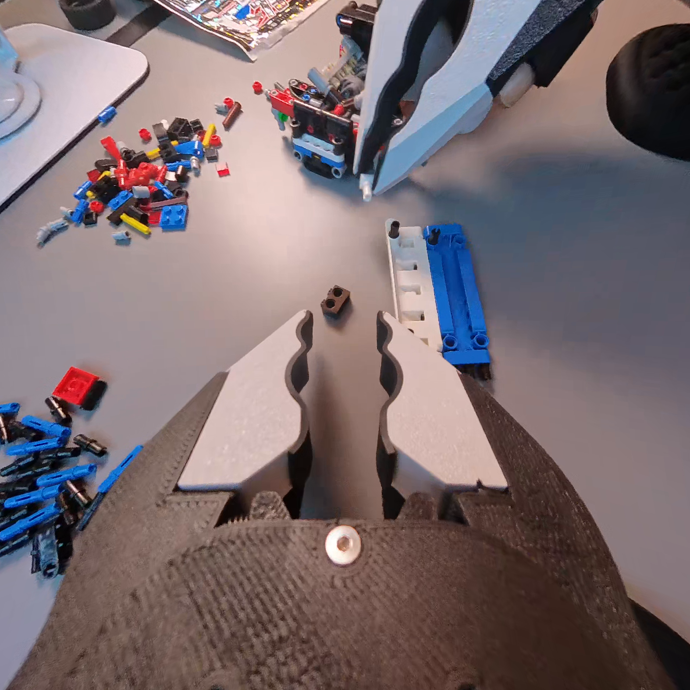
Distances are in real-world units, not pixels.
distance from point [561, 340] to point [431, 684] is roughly 16.9 centimetres
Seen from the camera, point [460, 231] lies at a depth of 17.8 centimetres.
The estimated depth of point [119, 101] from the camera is 24.1 centimetres.
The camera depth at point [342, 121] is 17.4 centimetres.
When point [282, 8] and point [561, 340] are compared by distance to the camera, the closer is point [561, 340].
